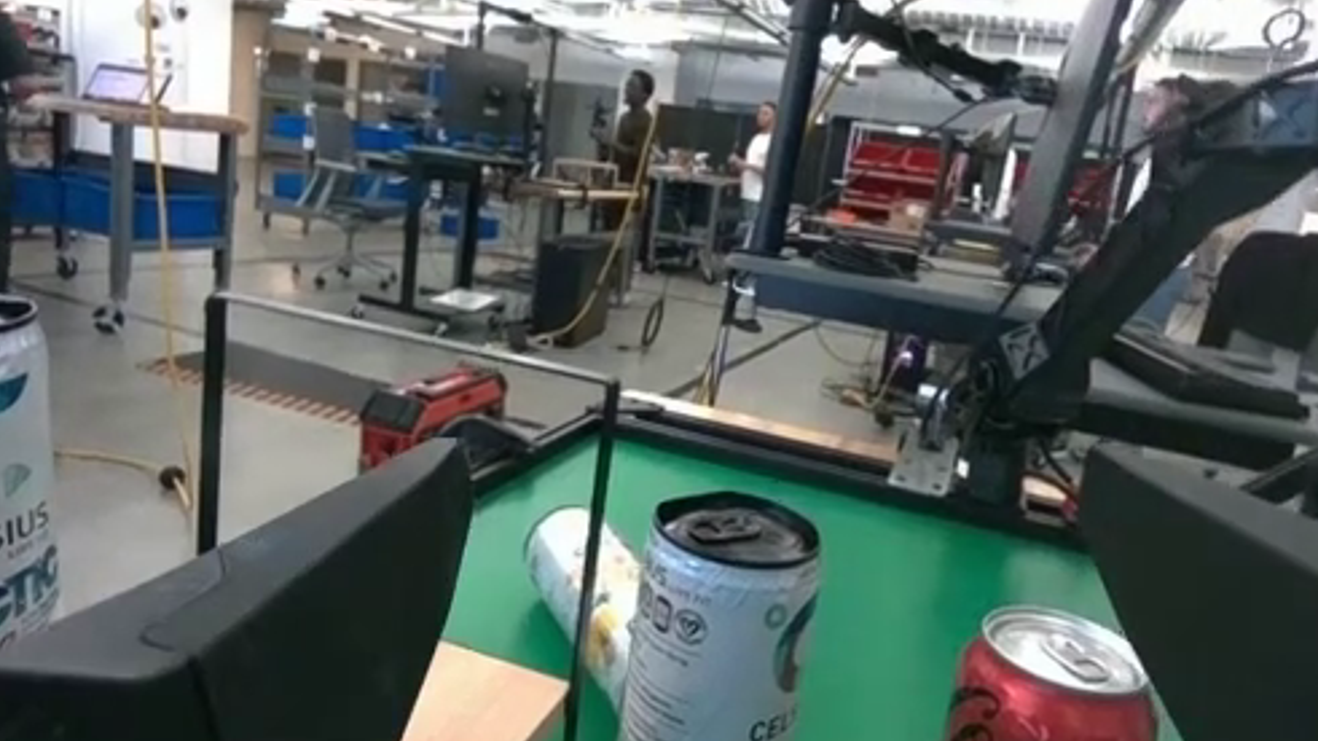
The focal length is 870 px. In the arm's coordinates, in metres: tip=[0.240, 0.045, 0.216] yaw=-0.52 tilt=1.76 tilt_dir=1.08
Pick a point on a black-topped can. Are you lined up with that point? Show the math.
Black-topped can: pixel (731, 551)
Spot straight below the gripper: below the picture
Offset right in the picture ≈ 0.010 m
Offset up in the picture ≈ 0.140 m
Picture right, in the arm's axes = (cos(yaw), sin(yaw)) = (cos(-0.52), sin(-0.52)) = (0.868, -0.497)
Picture up, in the arm's axes = (-sin(yaw), cos(yaw)) = (0.497, 0.868)
Move = offset right · picture right + offset up · picture up = 0.010 · (0.868, -0.497) + 0.140 · (0.497, 0.868) = (0.078, 0.117) m
New position = tip + move = (0.240, 0.045) + (0.078, 0.117) = (0.318, 0.162) m
Distance to move = √(0.078² + 0.117²) = 0.141 m
Lined up (within 0.02 m)? 0.141 ≥ 0.02, so no
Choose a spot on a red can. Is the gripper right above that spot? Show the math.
Red can: pixel (1053, 720)
Spot straight below the gripper: below the picture
Offset right in the picture ≈ 0.114 m
Offset up in the picture ≈ 0.137 m
Picture right, in the arm's axes = (cos(yaw), sin(yaw)) = (cos(-0.52), sin(-0.52)) = (0.868, -0.497)
Picture up, in the arm's axes = (-sin(yaw), cos(yaw)) = (0.497, 0.868)
Move = offset right · picture right + offset up · picture up = 0.114 · (0.868, -0.497) + 0.137 · (0.497, 0.868) = (0.167, 0.062) m
New position = tip + move = (0.240, 0.045) + (0.167, 0.062) = (0.407, 0.107) m
Distance to move = √(0.167² + 0.062²) = 0.178 m
Lined up (within 0.02 m)? 0.178 ≥ 0.02, so no
